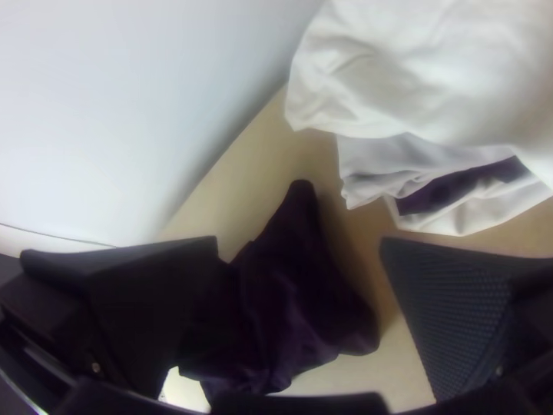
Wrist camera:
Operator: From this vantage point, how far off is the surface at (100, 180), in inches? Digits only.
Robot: 28
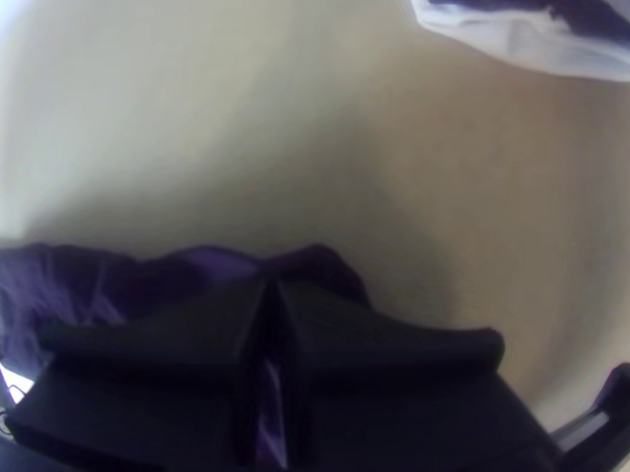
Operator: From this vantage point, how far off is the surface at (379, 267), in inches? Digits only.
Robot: 7
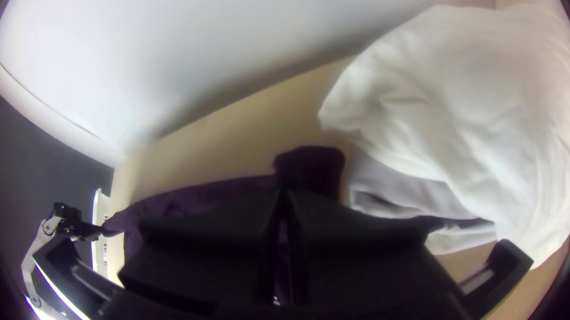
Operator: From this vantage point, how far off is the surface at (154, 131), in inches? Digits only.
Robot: 31
